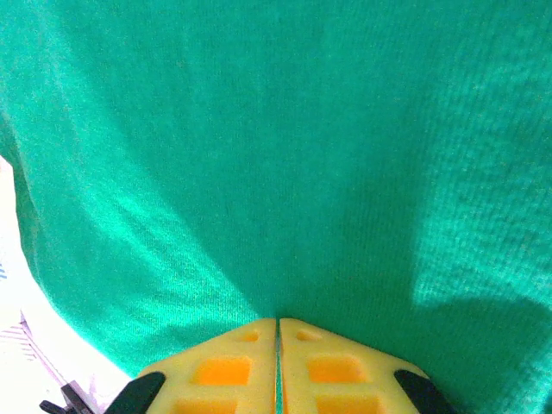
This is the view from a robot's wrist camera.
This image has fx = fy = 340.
Point (335, 178) appears at a camera distance of 0.069 m.
Relative to the camera, point (315, 154) sits at a depth of 0.071 m.
The straight-line distance between point (523, 194) and point (388, 291) is 0.030 m.
Of point (193, 111) and point (523, 194), the one farther from the camera is point (193, 111).
The range from the camera to point (388, 291) is 0.068 m.
From the camera's viewpoint, the closer of point (253, 371) and point (155, 223) is point (253, 371).
In the real scene, point (315, 154) and point (155, 223) are separated by 0.073 m, point to point.
